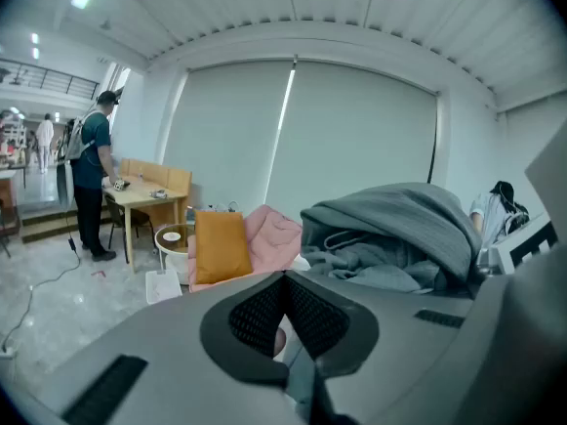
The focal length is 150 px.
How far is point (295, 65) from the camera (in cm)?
135.8
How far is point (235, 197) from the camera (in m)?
1.734
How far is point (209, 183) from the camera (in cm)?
177.3
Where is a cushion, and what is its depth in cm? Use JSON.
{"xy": [222, 257], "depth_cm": 89.9}
